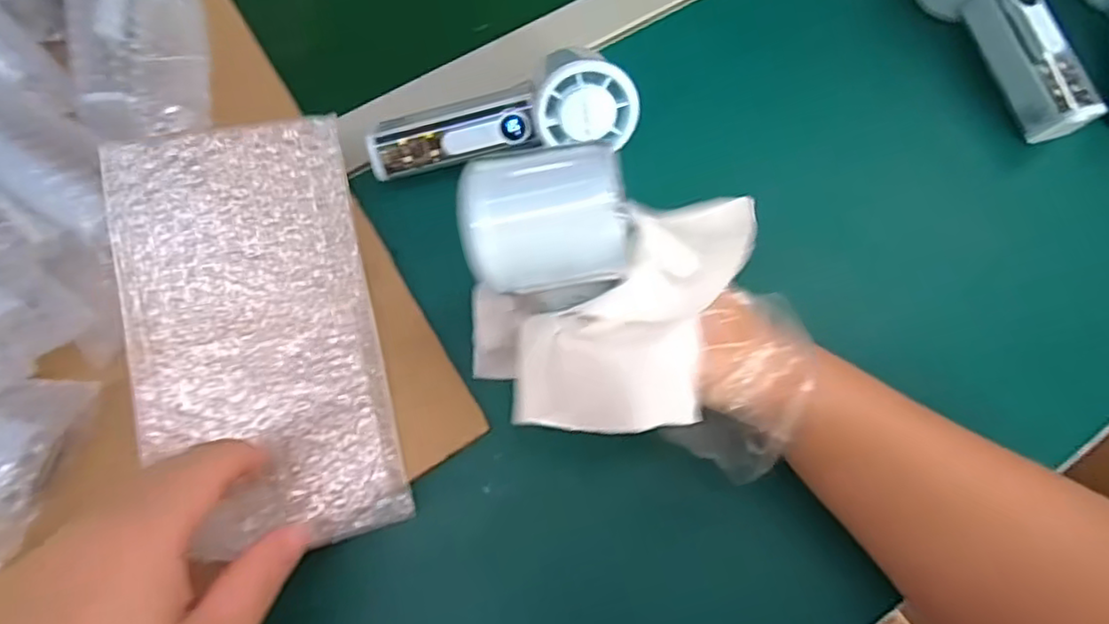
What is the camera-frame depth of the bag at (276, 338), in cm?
33.8
